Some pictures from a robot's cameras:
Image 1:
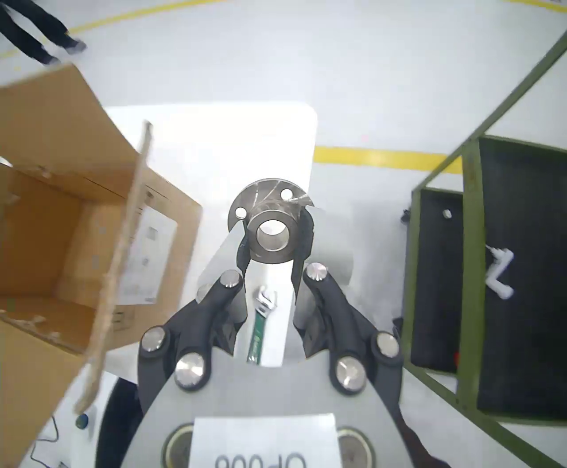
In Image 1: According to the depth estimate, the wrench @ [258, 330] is 34.0 cm from the camera.
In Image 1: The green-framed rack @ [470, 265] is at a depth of 46.3 cm.
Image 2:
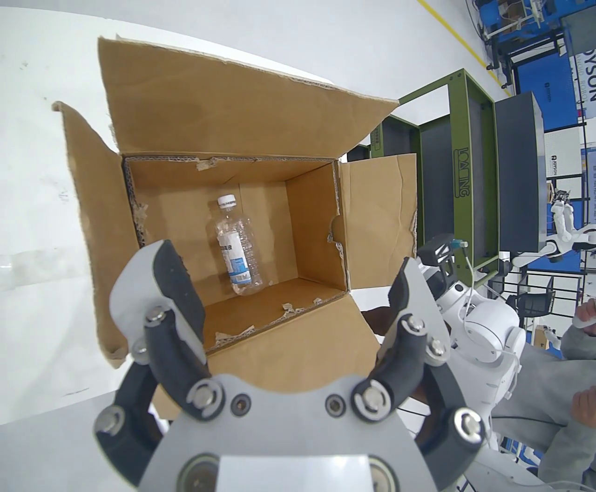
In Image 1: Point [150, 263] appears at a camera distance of 30.3 cm.
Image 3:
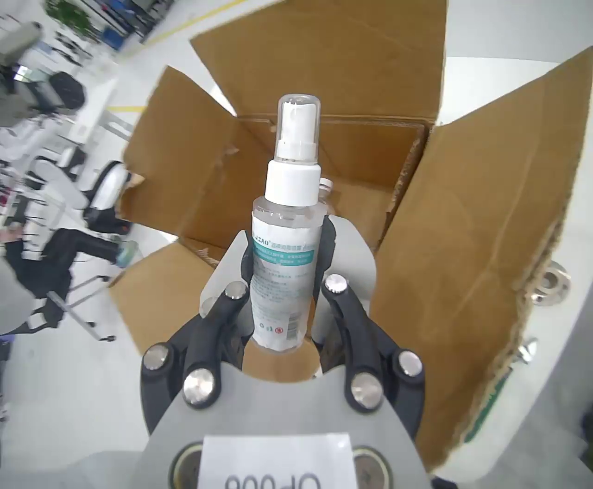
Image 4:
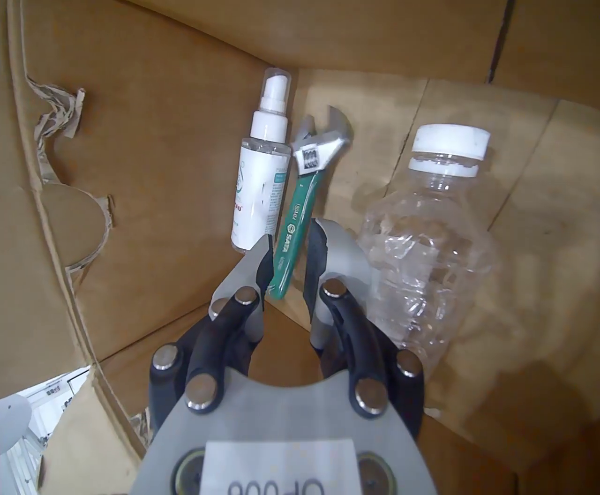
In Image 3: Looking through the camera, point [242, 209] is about 45.1 cm away.
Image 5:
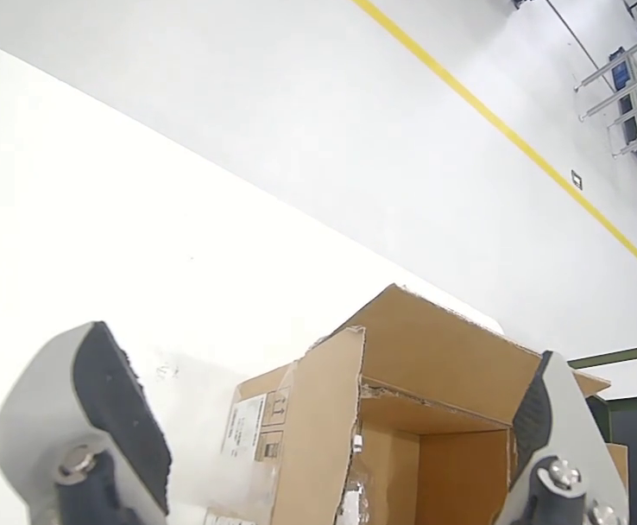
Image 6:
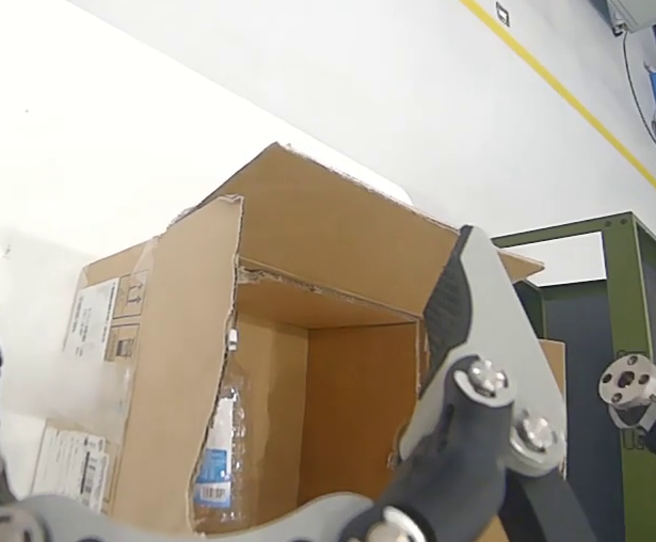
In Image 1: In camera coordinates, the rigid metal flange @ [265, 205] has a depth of 12.8 cm.
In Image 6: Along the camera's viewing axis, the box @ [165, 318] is 29.9 cm out.
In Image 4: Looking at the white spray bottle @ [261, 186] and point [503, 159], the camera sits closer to point [503, 159].
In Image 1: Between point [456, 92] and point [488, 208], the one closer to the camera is point [488, 208].
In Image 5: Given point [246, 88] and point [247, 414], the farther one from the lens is point [246, 88].
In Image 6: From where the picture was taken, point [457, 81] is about 237.3 cm away.
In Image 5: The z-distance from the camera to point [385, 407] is 44.5 cm.
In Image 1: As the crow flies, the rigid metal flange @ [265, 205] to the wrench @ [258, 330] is 27.6 cm.
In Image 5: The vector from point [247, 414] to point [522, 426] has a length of 35.1 cm.
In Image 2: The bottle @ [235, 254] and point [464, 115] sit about 83.0 cm from each other.
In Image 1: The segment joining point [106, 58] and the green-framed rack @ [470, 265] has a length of 261.1 cm.
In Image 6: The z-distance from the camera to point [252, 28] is 150.4 cm.
